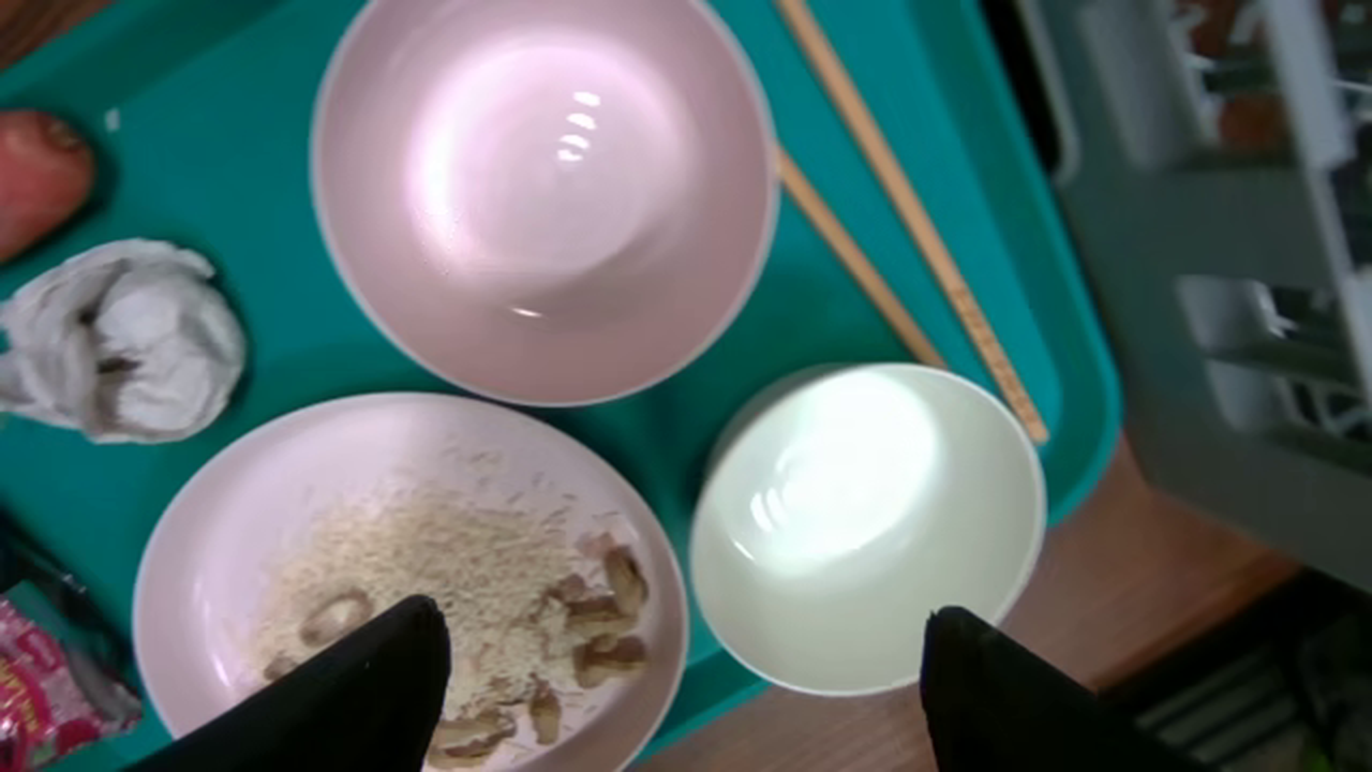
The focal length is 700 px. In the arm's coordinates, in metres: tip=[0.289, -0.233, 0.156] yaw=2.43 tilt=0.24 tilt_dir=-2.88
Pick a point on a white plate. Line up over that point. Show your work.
White plate: pixel (359, 447)
Going straight down, the gripper lands at: (625, 370)
Gap right in the picture ≈ -0.090 m
Gap up in the picture ≈ -0.024 m
Picture right, in the arm's axes = (cos(yaw), sin(yaw)) = (cos(2.43), sin(2.43)) = (-0.757, 0.653)
Picture up, in the arm's axes = (-sin(yaw), cos(yaw)) = (-0.653, -0.757)
Move = gap right × picture right + gap up × picture up = -0.090 × (-0.757, 0.653) + (-0.024) × (-0.653, -0.757) = (0.084, -0.041) m
New position = tip + move = (0.289, -0.233) + (0.084, -0.041) = (0.373, -0.274) m
Distance to move = √(0.084² + (-0.041)²) = 0.093 m
Already lined up (within 0.02 m)? 0.093 ≥ 0.02, so no
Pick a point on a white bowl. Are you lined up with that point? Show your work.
White bowl: pixel (873, 507)
Going straight down, the gripper lands at: (625, 370)
Gap right in the picture ≈ 0.096 m
Gap up in the picture ≈ -0.057 m
Picture right, in the arm's axes = (cos(yaw), sin(yaw)) = (cos(2.43), sin(2.43)) = (-0.757, 0.653)
Picture up, in the arm's axes = (-sin(yaw), cos(yaw)) = (-0.653, -0.757)
Move = gap right × picture right + gap up × picture up = 0.096 × (-0.757, 0.653) + (-0.057) × (-0.653, -0.757) = (-0.035, 0.106) m
New position = tip + move = (0.289, -0.233) + (-0.035, 0.106) = (0.254, -0.127) m
Distance to move = √((-0.035)² + 0.106²) = 0.112 m
Lined up (within 0.02 m)? 0.112 ≥ 0.02, so no
